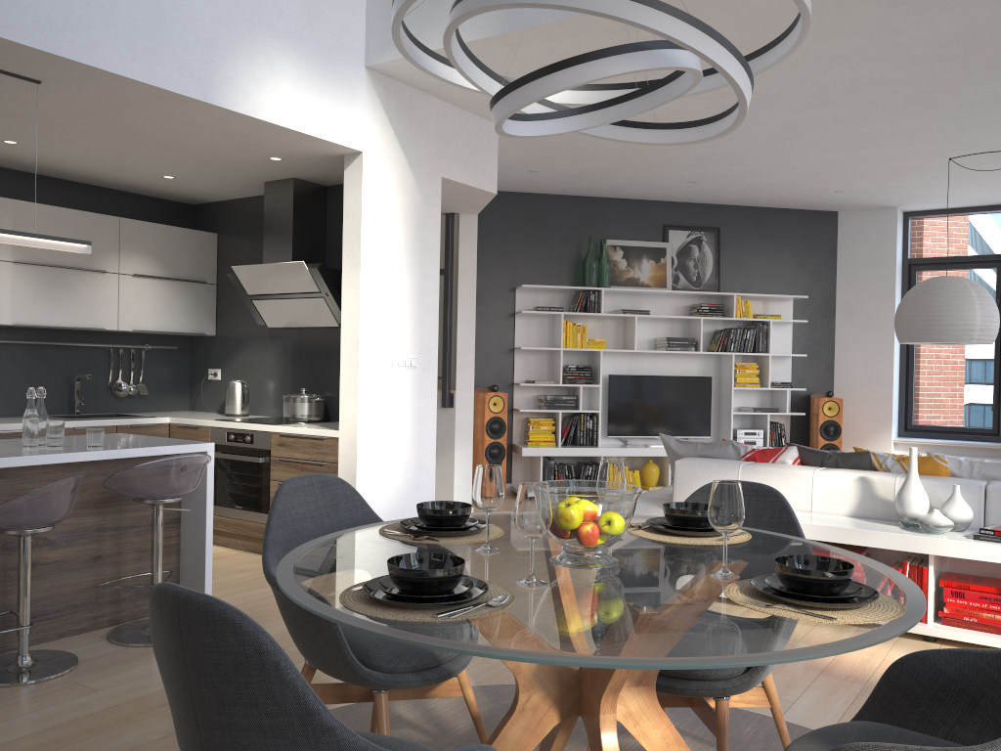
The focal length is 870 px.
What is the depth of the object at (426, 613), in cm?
178.4
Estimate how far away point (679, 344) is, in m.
8.726
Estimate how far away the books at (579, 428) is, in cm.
859.4
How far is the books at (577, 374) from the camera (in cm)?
857.6
